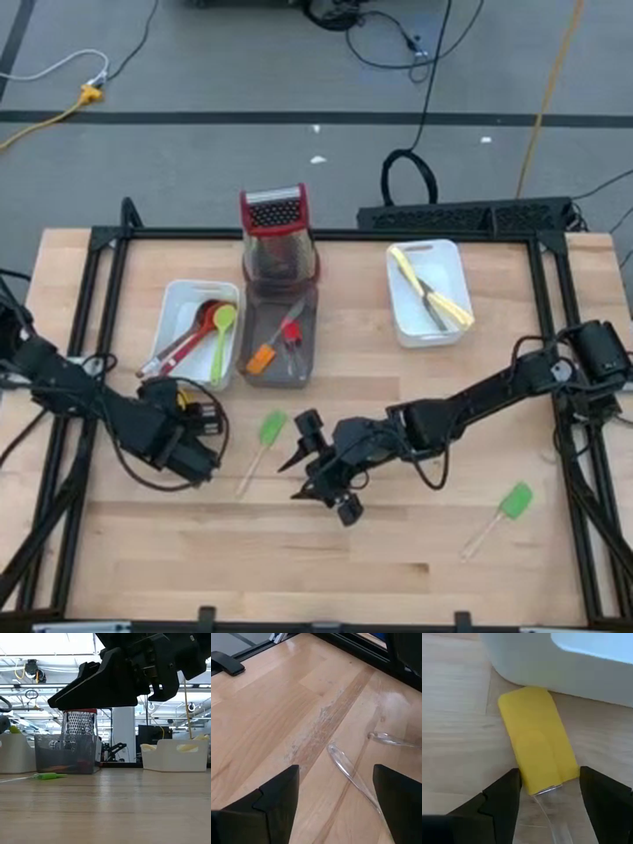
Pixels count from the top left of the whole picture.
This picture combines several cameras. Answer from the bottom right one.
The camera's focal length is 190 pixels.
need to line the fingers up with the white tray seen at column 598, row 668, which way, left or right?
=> right
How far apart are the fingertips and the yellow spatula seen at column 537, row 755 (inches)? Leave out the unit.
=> 0.5
